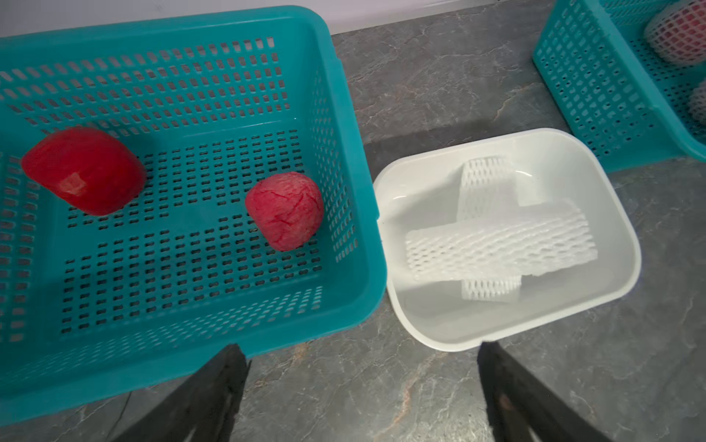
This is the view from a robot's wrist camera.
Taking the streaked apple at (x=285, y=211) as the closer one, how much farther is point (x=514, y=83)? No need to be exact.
14 centimetres.

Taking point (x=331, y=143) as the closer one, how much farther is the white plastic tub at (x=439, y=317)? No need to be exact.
4 centimetres.

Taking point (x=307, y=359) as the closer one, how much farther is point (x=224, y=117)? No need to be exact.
4 centimetres.

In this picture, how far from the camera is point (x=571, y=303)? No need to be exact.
22 centimetres.

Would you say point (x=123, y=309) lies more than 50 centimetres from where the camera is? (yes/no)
No.

